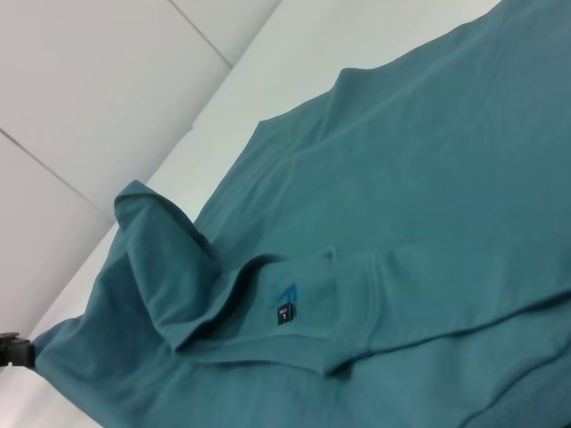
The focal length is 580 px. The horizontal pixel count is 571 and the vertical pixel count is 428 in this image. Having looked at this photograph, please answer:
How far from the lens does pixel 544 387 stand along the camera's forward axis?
0.23 m

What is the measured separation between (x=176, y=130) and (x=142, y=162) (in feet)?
0.31

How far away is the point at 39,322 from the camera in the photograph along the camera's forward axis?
3.022 ft

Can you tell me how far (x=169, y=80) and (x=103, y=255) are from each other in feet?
1.27

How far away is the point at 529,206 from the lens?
1.002 feet

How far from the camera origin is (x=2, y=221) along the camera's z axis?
0.93 meters

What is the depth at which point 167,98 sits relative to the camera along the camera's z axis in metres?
1.11

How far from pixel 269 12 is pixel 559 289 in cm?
111.9

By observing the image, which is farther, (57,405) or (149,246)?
(57,405)

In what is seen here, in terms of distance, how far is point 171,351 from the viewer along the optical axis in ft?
1.55

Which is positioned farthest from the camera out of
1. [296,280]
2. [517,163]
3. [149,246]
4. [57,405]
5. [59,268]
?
[59,268]

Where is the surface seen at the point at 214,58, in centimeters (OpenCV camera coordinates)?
(-14.3, -31.1, 117.4)

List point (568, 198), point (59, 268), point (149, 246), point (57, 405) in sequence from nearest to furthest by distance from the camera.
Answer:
1. point (568, 198)
2. point (149, 246)
3. point (57, 405)
4. point (59, 268)

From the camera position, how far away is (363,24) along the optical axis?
748mm

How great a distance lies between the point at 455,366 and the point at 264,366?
14.9 cm

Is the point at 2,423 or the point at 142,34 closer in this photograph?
the point at 2,423

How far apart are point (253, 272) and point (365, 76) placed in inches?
9.69

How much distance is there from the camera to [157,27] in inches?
43.58

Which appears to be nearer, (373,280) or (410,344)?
(410,344)

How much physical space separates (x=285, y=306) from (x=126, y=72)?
0.79 m

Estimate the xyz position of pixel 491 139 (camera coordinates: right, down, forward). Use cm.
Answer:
(13.1, -4.7, 36.8)

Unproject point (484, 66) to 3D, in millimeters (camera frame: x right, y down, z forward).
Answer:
(149, -110, 436)

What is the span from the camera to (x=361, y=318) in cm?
33.6
